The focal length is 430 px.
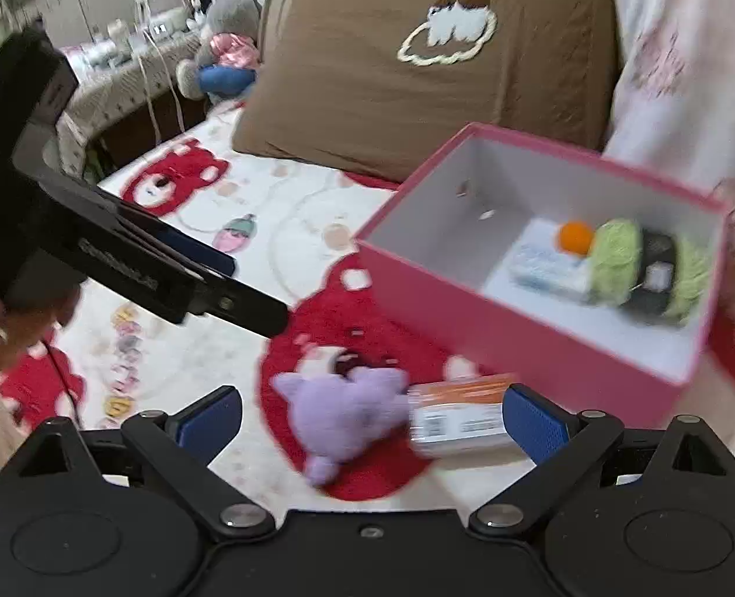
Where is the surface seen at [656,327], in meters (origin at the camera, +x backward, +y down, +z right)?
(-0.343, 0.028, 0.270)

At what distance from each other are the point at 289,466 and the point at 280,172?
47.6 centimetres

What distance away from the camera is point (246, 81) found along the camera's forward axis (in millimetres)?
1091

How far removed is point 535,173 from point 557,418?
38.0 centimetres

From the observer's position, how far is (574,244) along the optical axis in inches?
15.49

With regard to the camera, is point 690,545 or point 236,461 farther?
point 236,461

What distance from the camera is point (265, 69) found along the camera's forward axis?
0.697 m

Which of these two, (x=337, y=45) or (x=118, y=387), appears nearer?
(x=118, y=387)

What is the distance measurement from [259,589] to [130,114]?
1.434 meters

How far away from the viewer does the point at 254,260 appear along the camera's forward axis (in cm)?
54.5

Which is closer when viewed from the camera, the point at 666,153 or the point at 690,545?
the point at 690,545

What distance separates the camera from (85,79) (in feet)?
3.427

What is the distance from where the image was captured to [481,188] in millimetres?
489

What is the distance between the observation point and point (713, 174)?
0.291 meters

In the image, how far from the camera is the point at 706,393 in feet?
0.939

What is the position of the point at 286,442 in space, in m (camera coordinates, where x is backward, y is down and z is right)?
(-0.362, 0.126, -0.070)

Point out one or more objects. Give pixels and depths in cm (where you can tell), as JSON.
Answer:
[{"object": "plush toy", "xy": [345, 415], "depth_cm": 34.1}, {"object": "blanket", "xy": [232, 202], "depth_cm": 64.6}, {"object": "orange-topped clear case", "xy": [459, 415]}]

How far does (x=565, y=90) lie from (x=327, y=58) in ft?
1.218
